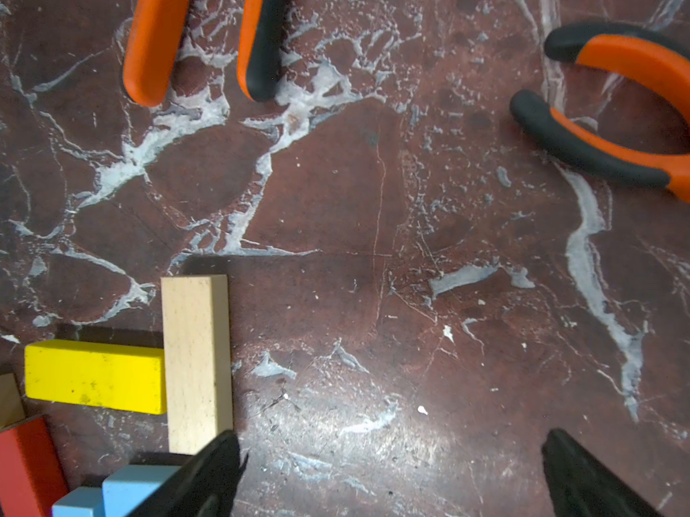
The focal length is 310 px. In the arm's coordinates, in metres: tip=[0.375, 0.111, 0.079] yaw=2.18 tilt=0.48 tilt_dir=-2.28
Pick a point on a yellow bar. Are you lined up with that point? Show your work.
Yellow bar: pixel (74, 372)
Where the gripper would land: (408, 374)
Gap right in the image ~ -0.188 m
Gap up in the image ~ -0.006 m
Image right, in the arm's axes = (cos(yaw), sin(yaw)) = (cos(2.18), sin(2.18)) = (-0.572, 0.820)
Image up, in the arm's axes = (-sin(yaw), cos(yaw)) = (-0.820, -0.572)
Move = gap right * image right + gap up * image up = -0.188 * (-0.572, 0.820) + (-0.006) * (-0.820, -0.572) = (0.112, -0.151) m
New position = tip + move = (0.375, 0.111) + (0.112, -0.151) = (0.487, -0.040) m
Distance to move = sqrt(0.112**2 + (-0.151)**2) = 0.188 m
Lined up (within 0.02 m)? 0.188 >= 0.02, so no
